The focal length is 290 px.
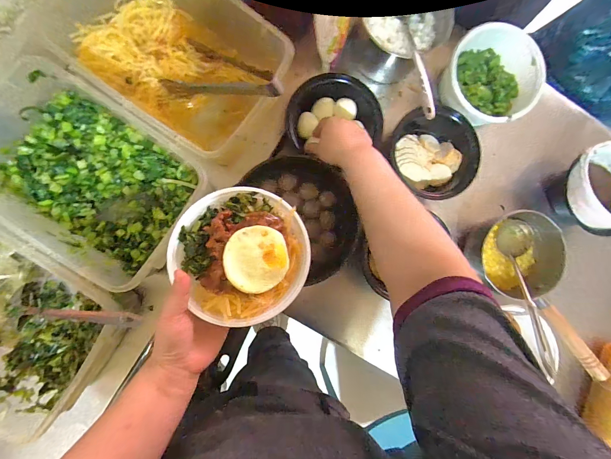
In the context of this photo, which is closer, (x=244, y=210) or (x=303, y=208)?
(x=244, y=210)

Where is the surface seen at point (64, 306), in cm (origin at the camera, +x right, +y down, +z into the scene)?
(-38.1, 12.2, 45.4)

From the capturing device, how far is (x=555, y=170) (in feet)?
1.905

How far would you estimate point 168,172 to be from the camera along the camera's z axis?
45.6 centimetres

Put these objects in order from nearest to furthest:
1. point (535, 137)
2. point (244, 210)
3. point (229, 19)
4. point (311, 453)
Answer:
point (311, 453) < point (244, 210) < point (229, 19) < point (535, 137)

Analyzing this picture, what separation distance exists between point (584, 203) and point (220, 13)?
0.728 meters

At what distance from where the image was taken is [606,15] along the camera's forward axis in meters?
0.719

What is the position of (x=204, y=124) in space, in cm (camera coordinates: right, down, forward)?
(-17.3, -17.9, 48.8)

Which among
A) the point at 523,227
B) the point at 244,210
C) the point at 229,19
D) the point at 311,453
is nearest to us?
the point at 311,453

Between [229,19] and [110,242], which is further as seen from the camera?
[229,19]

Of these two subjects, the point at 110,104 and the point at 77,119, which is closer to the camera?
the point at 110,104

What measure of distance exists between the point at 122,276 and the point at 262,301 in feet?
0.709

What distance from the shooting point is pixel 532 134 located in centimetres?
67.4

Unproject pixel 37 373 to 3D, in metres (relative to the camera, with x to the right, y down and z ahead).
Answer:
(-0.401, 0.216, 0.430)

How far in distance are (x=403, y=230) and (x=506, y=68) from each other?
505 mm

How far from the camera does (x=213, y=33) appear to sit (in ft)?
1.622

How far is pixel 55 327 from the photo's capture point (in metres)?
0.453

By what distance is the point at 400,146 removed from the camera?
21.74 inches

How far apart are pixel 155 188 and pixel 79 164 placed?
108mm

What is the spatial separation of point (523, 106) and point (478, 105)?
3.10 inches

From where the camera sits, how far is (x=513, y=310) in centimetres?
50.2

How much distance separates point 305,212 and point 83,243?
33.9cm

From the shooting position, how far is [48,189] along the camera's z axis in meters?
0.423
